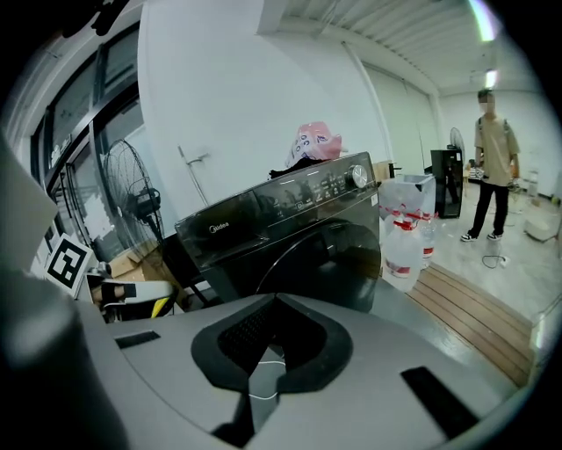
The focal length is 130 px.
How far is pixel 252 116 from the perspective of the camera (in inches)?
31.72

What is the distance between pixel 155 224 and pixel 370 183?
1147 millimetres

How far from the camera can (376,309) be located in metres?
0.614

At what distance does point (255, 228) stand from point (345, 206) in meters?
0.249

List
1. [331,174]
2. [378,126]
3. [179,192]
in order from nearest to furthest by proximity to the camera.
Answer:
[331,174] < [179,192] < [378,126]

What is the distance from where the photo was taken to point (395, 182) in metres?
1.041

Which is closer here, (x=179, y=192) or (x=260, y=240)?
(x=260, y=240)

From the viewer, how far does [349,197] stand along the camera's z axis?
13.28 inches

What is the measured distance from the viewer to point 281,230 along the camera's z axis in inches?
12.16

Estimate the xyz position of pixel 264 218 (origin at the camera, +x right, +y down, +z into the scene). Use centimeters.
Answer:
(-3.0, -2.0, 29.3)

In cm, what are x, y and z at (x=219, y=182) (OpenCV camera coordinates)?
(-43.0, -32.8, 88.6)

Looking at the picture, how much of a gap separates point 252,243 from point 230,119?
0.991 meters

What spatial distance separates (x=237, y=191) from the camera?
93.7 cm

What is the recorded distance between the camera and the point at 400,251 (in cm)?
62.8

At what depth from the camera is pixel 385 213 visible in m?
1.195

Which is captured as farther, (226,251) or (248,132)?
(248,132)

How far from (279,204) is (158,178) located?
1028 mm
